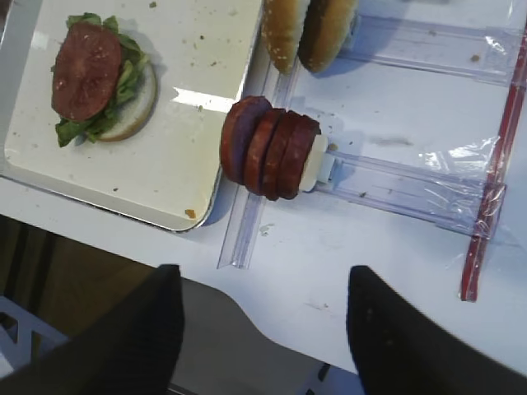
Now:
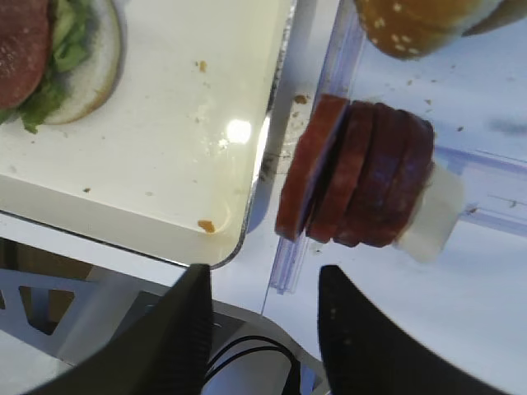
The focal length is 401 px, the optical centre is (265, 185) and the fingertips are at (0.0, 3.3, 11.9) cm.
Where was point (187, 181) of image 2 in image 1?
[181, 181]
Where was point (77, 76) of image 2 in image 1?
[126, 110]
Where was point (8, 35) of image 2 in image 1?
[95, 79]
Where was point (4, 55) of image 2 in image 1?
[89, 89]
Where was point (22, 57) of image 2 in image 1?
[99, 90]
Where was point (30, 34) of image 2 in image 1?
[107, 78]
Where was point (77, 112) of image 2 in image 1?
[122, 130]
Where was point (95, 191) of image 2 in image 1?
[121, 190]
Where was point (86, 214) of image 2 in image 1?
[111, 205]
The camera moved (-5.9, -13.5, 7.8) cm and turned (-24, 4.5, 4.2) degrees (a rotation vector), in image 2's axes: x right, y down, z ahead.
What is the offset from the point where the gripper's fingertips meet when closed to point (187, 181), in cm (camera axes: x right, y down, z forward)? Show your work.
In image 1: (181, 181)
Lens distortion: small
Corrected for the turn = (181, 181) rotated by (24, -4.5, -4.2) degrees = (130, 8)
Parallax in y = 8 - 181 = -173 px
Pixels from centre = 8 - 185 = -177 px
Depth = (focal length * move down - pixels from centre * move ahead) / parallax = (401 * (-13.5) - (-177) * 7.8) / (-173) = (-5413.5 - (-1380.6)) / (-173) = -4032.9 / (-173) = 23.3 cm
Right of the camera = (x - centre x) * depth / focal length = (187 - 265) * 23.3 / 401 = -4.5 cm
Down from the camera = (y - centre y) * depth / focal length = (181 - 185) * 23.3 / 401 = -0.2 cm
Offset = (right, down, depth) - fingertips = (-4.5, -0.2, 23.3) - (0.0, 3.3, 11.9) = (-4.5, -3.5, 11.4) cm
Would closing now pinch that exact spot? no
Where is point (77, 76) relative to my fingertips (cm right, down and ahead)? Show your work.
In image 1: (126, 110)
Lens distortion: small
Corrected for the turn = (126, 110) rotated by (24, -4.5, -4.2) degrees = (45, -83)
Parallax in y = -83 - 76 = -159 px
Pixels from centre = -83 - 185 = -268 px
Depth = (focal length * move down - pixels from centre * move ahead) / parallax = (401 * (-13.5) - (-268) * 7.8) / (-159) = (-5413.5 - (-2090.4)) / (-159) = -3323.1 / (-159) = 20.9 cm
Right of the camera = (x - centre x) * depth / focal length = (77 - 265) * 20.9 / 401 = -9.8 cm
Down from the camera = (y - centre y) * depth / focal length = (76 - 185) * 20.9 / 401 = -5.7 cm
Offset = (right, down, depth) - fingertips = (-9.8, -5.7, 20.9) - (0.0, 3.3, 11.9) = (-9.8, -9.0, 9.0) cm
Would closing now pinch that exact spot? no
